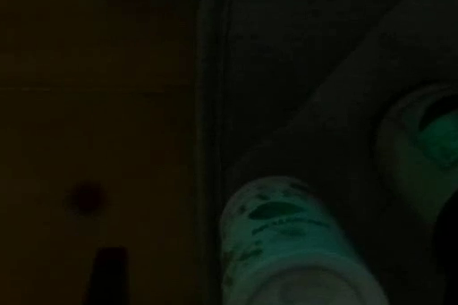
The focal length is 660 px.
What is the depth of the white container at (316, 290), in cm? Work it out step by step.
True span ≈ 3.9 cm
Opposite edges: (222, 292), (383, 289)
Apparent span = √((383 - 222)² + (292 - 289)²) = 161 px
Distance from the camera = focal length × true span / apparent span = 660 × 3.9 / 161 = 16.0 cm
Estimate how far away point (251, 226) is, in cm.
18.9
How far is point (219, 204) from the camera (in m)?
0.249
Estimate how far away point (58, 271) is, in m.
0.264
